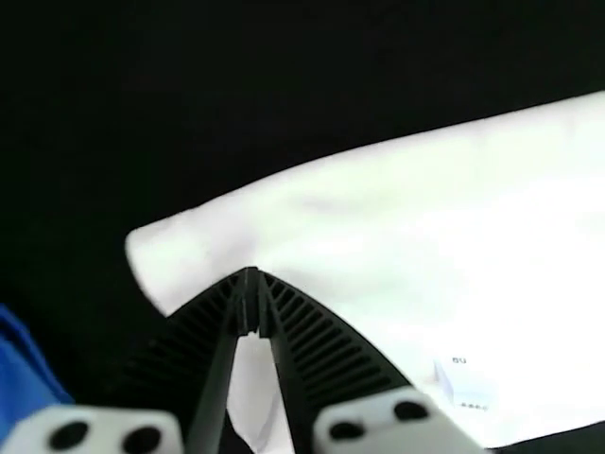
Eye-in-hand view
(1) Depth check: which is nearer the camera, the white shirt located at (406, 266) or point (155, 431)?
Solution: Point (155, 431).
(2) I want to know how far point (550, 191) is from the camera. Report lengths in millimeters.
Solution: Roughly 148 mm.
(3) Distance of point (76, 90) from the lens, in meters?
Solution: Roughly 0.146 m.
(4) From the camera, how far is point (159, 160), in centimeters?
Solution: Roughly 15.3 cm.
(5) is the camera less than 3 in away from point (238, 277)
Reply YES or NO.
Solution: NO.
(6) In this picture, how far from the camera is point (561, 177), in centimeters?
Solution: Roughly 14.6 cm.
